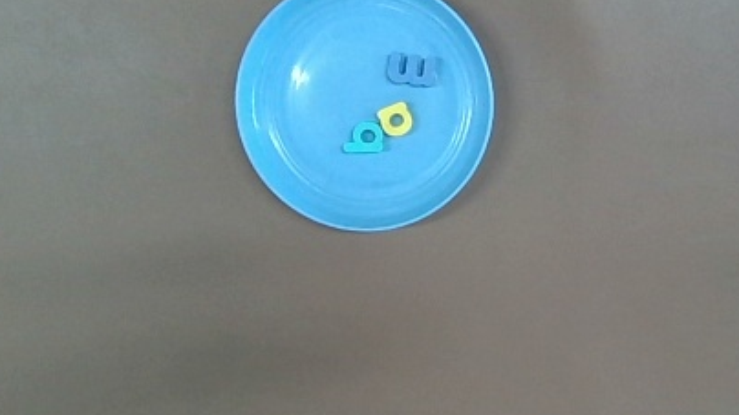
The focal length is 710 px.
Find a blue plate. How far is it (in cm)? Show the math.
Position in the image: (315, 77)
Edge pixels: (236, 103), (492, 103)
Size in pixels = 492 - 236 = 256 px
True size ≈ 19.7 cm
Depth = focal length · true size / size in pixels = 710 · 19.7 / 256 = 54.6 cm
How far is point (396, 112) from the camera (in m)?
0.560
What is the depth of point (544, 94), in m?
0.570
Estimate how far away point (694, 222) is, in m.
0.585
